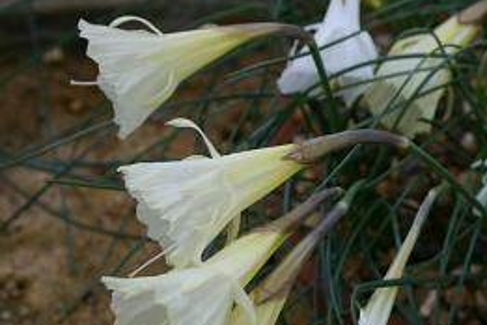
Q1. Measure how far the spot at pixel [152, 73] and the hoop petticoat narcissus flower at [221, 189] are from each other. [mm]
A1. They're about 66 mm apart.

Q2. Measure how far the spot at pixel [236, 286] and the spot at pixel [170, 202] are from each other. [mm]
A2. They're about 32 mm apart.

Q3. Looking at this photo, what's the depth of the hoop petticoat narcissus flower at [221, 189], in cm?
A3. 69.5 cm or so.

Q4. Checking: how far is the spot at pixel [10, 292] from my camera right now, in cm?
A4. It's 93.0 cm away.

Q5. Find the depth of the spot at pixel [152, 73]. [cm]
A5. About 74.0 cm.

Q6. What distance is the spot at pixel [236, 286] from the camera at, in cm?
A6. 68.6 cm from the camera.

